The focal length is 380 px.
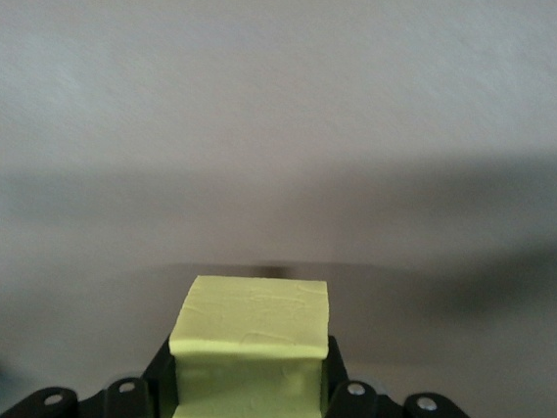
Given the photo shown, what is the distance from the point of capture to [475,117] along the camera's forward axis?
0.21 metres

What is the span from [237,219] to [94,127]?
96 millimetres

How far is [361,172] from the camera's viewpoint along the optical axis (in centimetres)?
21.6

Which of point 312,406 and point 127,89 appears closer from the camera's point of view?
point 312,406

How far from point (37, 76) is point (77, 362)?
0.18m

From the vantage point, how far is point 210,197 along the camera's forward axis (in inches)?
8.71

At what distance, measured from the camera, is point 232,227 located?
225 millimetres

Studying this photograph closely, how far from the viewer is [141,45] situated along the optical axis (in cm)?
20.5

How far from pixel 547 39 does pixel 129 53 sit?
0.721 feet

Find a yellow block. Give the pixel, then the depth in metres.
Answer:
(250, 347), 0.131 metres

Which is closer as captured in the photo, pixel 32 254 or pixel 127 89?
pixel 127 89

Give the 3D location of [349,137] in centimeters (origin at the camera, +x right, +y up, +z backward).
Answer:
(4.0, 4.0, -21.3)

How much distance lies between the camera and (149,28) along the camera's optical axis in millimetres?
203

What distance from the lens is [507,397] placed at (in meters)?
0.24

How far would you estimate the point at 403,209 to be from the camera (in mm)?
220

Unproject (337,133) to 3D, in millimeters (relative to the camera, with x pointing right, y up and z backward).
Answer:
(33, 42, -212)

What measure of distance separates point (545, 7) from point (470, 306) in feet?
0.55

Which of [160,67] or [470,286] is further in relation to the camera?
[470,286]
